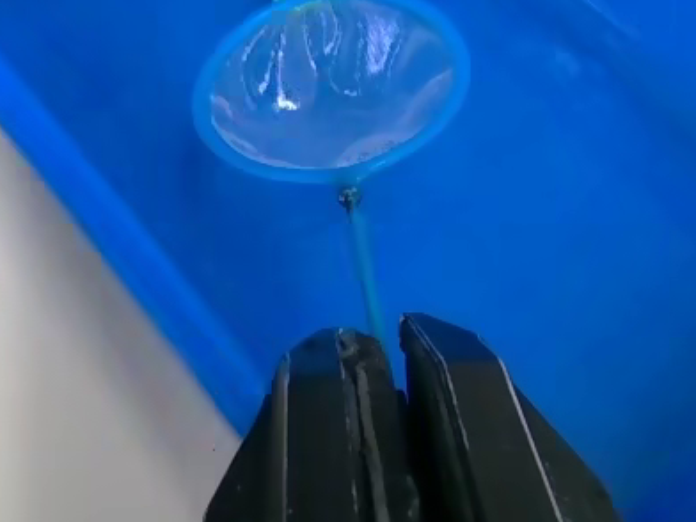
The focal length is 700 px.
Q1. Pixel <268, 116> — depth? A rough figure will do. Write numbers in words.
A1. nineteen centimetres

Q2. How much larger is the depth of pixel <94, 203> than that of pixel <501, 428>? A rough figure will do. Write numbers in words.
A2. seven centimetres

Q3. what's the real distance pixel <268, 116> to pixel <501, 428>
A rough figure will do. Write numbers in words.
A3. fourteen centimetres

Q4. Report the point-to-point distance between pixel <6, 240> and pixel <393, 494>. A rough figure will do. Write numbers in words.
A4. eighteen centimetres

